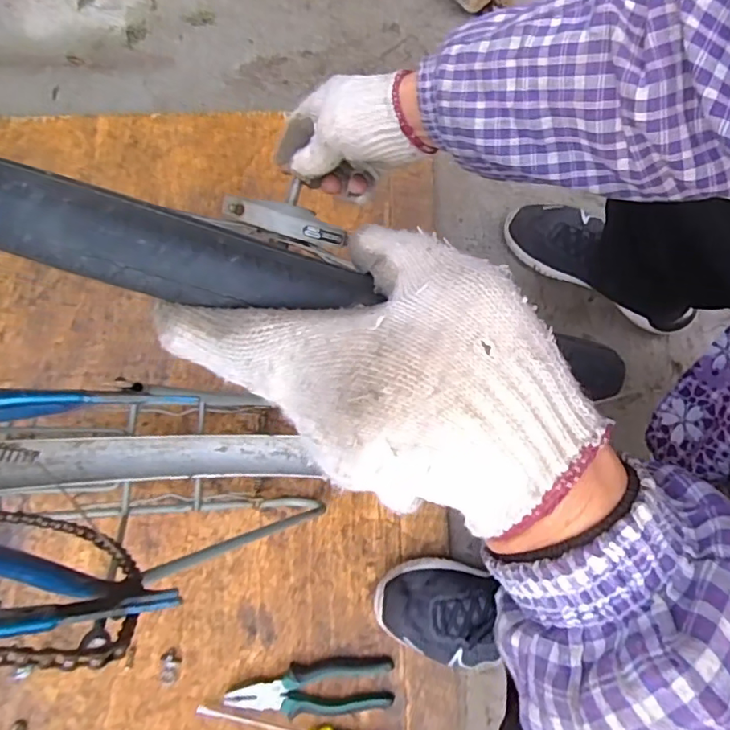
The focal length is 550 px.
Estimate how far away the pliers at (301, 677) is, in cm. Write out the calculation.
Edge pixels: (222, 704), (393, 693)
Physical size across the view ≈ 20.5 cm
Size in the image = √((393 - 222)² + (704 - 693)²) = 171 px
Distance from the camera = focal length × physical size / size in the image = 550 × 20.5 / 171 = 65.9 cm
